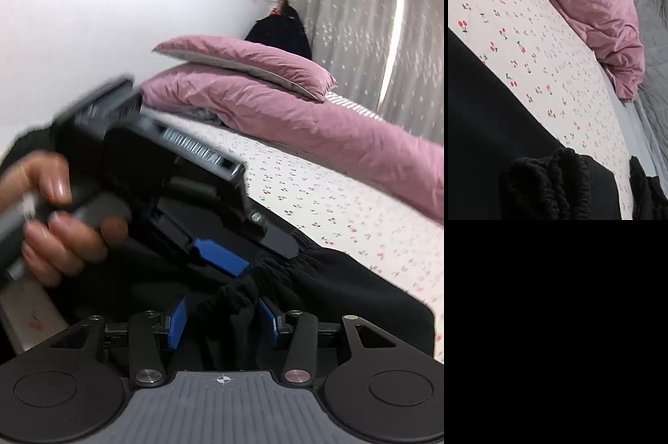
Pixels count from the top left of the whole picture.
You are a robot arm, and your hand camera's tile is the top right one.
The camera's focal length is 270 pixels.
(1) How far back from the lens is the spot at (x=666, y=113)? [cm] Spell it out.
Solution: One hundred twenty-three centimetres.
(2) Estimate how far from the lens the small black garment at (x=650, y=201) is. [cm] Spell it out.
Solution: Fifty centimetres.
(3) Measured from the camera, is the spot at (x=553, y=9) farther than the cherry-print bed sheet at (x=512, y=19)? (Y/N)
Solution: Y.
